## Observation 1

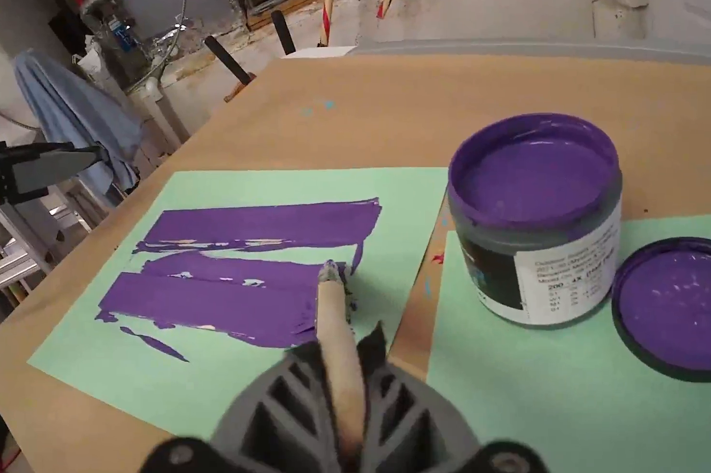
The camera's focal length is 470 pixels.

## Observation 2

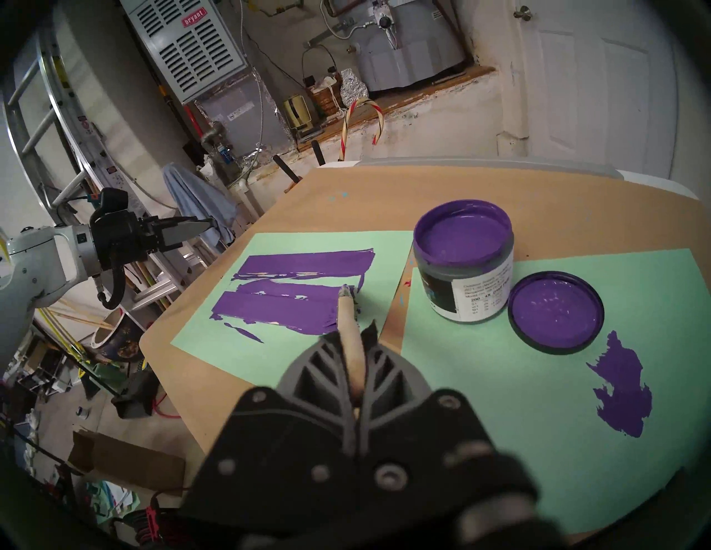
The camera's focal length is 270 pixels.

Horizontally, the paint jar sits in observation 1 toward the right.
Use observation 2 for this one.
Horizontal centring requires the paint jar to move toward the left.
